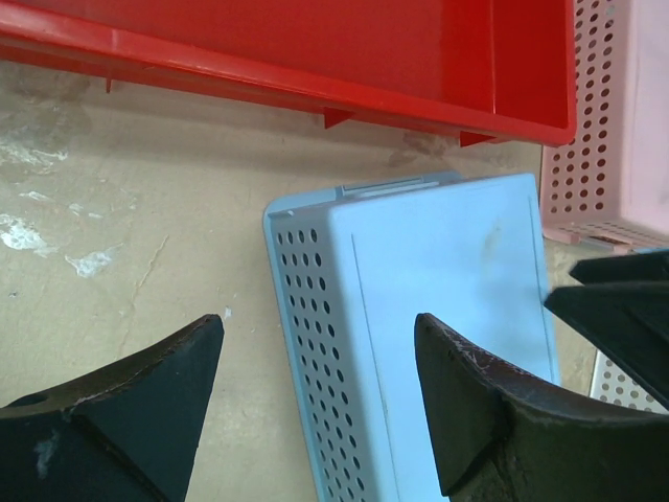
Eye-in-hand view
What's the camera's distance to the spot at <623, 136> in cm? 39.3 cm
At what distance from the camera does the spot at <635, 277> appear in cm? 24.7 cm
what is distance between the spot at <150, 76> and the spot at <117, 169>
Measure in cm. 5.8 cm
